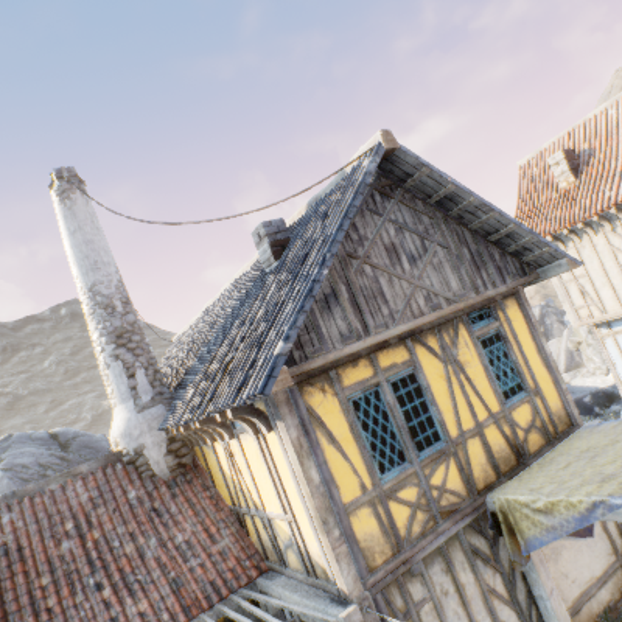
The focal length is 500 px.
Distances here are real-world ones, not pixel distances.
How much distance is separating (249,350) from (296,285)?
1.16 m

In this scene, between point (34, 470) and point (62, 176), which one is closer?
point (62, 176)

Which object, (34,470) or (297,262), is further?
(34,470)

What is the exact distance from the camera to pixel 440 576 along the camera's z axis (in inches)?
283

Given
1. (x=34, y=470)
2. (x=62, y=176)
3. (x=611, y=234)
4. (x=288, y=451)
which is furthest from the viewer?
(x=34, y=470)

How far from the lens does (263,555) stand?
8.79 m

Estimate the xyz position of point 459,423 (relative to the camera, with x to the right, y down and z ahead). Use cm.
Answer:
(241, 183, 809)

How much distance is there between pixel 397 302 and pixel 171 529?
5.86m

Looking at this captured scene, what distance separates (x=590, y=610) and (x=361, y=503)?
4879 mm

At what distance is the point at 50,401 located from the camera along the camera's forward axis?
79848mm

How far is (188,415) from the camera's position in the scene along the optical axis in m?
8.18

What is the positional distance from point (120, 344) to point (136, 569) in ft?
14.4

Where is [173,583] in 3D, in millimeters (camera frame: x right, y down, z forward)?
(-2303, 4560, 8329)

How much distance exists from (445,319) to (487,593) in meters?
4.23

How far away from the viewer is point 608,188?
1380 cm

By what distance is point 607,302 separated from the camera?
14.8m

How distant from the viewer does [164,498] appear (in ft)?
31.8

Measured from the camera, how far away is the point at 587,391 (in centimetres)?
1963

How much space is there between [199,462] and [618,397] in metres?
17.3

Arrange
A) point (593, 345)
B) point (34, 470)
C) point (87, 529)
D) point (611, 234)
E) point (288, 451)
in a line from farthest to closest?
1. point (593, 345)
2. point (34, 470)
3. point (611, 234)
4. point (87, 529)
5. point (288, 451)

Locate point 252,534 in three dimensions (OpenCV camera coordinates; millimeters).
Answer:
(-1052, 4011, 8964)

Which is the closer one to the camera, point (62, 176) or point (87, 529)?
point (87, 529)

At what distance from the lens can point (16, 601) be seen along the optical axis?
7.92 meters
